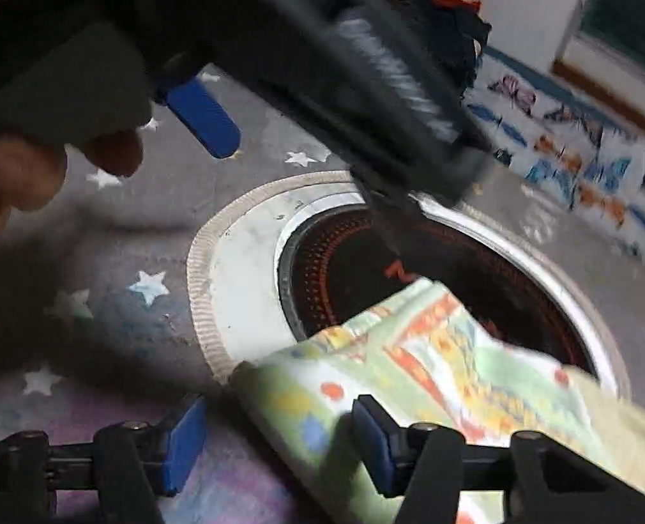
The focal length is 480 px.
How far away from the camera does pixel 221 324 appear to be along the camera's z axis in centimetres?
22.1

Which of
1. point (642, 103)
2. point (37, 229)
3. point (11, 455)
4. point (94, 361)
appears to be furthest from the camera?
point (642, 103)

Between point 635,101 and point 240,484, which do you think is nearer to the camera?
point 240,484

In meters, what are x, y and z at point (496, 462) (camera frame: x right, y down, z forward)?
(0.037, 0.040, 0.087)

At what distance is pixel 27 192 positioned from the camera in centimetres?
10.2

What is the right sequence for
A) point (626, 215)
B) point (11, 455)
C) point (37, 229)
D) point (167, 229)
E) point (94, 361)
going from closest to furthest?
point (11, 455), point (94, 361), point (37, 229), point (167, 229), point (626, 215)

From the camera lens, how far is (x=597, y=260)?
0.462 metres

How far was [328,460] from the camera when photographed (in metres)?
0.155

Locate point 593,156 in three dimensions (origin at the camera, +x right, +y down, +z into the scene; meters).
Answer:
(1.037, -0.412, 1.567)

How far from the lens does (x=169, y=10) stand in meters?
0.091

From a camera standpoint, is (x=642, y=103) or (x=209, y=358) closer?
(x=209, y=358)

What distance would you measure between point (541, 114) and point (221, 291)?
1.772 metres

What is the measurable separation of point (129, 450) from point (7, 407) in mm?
117

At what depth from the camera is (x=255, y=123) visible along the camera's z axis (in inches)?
16.67

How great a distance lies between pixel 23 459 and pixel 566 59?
258.6 centimetres

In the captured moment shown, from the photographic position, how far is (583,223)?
1.736 ft

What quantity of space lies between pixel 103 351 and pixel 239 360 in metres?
0.061

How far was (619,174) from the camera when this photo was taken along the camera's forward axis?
1529 mm

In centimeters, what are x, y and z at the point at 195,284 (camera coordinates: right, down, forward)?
(-6.5, 1.1, 23.5)

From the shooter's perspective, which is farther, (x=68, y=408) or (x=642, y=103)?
(x=642, y=103)

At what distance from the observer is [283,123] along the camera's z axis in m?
0.441

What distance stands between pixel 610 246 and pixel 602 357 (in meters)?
0.247

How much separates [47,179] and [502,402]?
0.215 m
